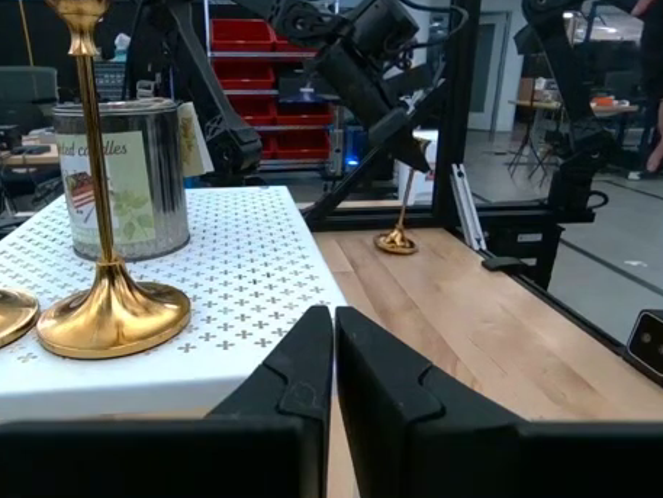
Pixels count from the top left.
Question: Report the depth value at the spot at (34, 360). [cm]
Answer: 17.8 centimeters

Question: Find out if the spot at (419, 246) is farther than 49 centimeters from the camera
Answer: Yes

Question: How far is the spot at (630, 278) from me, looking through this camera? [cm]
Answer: 271.4 centimeters

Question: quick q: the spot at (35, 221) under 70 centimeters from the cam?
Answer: Yes

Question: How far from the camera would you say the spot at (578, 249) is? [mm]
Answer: 3103 millimeters

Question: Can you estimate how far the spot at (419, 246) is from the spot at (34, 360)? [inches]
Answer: 23.9 inches

